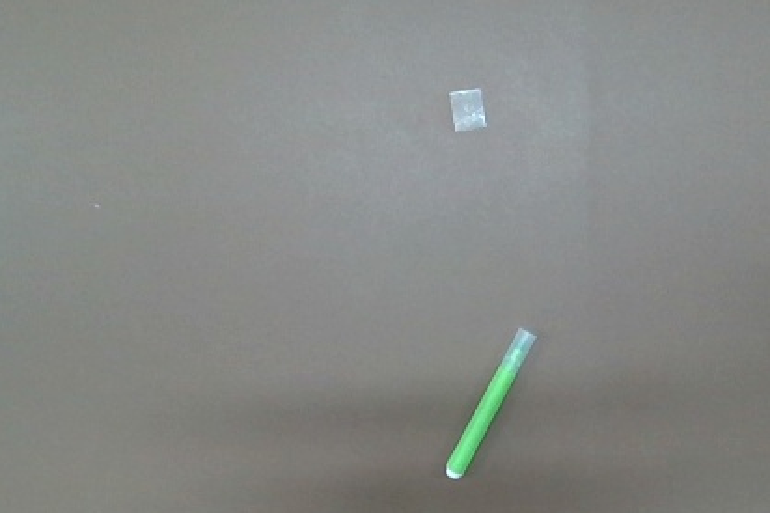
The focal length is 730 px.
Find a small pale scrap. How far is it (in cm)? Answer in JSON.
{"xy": [465, 99], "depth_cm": 55.0}
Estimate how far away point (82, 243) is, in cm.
57.5
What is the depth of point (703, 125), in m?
0.55
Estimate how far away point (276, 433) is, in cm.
58.8
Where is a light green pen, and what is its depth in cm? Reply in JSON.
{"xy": [502, 379], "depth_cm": 56.4}
